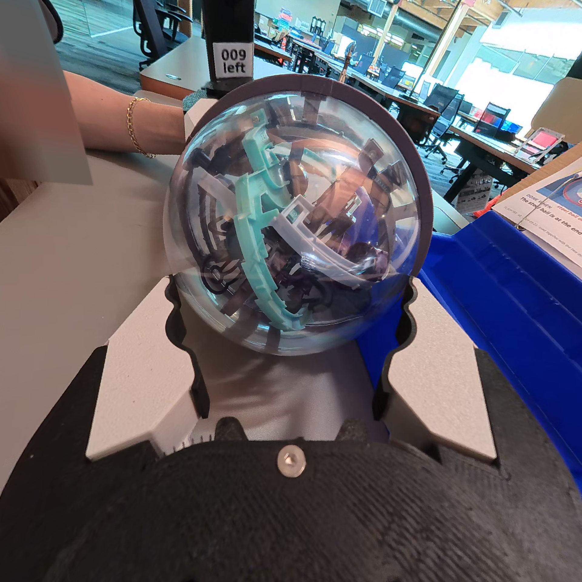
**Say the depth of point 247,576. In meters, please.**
roughly 0.037 meters

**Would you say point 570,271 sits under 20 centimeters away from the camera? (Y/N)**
N

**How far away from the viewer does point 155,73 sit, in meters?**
roughly 0.577 meters

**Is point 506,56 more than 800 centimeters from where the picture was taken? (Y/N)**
N

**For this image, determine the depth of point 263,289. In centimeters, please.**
roughly 10.8 centimeters

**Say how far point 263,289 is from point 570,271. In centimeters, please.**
roughly 32.3 centimeters

